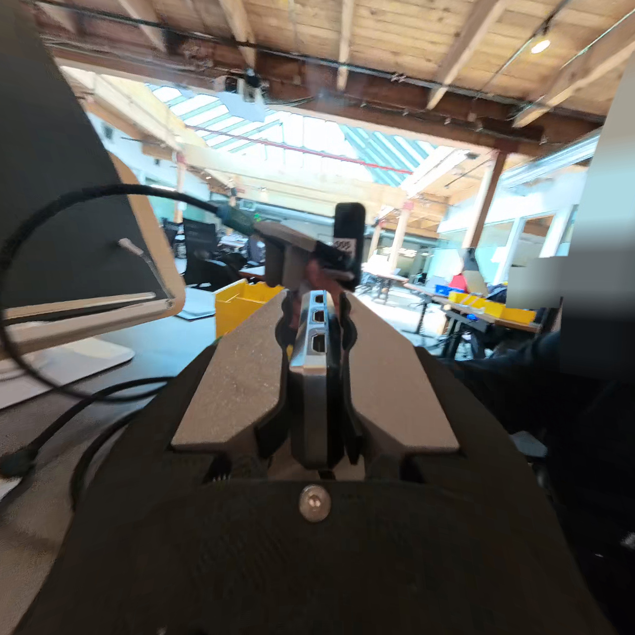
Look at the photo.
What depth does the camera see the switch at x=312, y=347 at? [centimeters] 9.4 cm.
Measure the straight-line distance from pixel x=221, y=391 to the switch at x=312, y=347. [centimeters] 3.3 cm.
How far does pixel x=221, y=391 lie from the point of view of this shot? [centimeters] 7.7 cm.
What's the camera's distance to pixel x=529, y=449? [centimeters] 46.9 cm.
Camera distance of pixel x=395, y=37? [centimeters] 303.8 cm.
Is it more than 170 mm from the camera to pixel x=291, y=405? No.
